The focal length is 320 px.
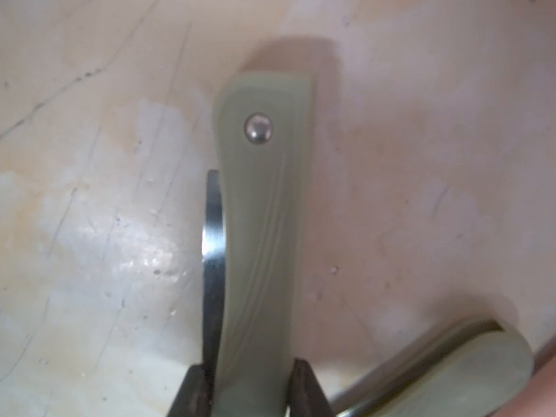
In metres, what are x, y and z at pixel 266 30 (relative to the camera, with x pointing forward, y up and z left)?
(0.074, 0.038, 0.003)

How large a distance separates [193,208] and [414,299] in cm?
6.8

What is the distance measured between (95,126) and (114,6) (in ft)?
0.085

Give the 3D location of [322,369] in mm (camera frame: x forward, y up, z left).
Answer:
(104, -47, -13)

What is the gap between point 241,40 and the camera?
0.241 feet

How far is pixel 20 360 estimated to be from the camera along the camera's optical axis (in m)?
0.094

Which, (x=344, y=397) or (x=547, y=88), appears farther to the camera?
(x=344, y=397)

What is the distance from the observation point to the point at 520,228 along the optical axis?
94 millimetres

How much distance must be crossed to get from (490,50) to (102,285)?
4.51 inches

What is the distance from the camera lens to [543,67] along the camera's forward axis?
0.082 metres

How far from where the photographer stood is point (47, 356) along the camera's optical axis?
9.5cm

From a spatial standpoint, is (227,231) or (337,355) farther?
(337,355)

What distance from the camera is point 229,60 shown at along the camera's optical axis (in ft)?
0.244

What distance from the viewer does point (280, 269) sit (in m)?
0.083

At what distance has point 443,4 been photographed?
76 mm

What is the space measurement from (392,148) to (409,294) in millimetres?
41
